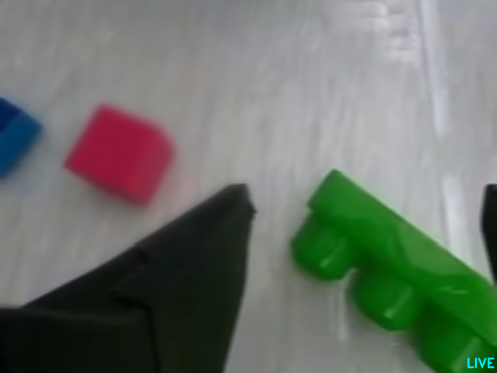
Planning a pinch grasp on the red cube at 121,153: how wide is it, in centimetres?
About 3.8 centimeters
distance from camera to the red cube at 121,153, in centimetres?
About 20.1 centimeters
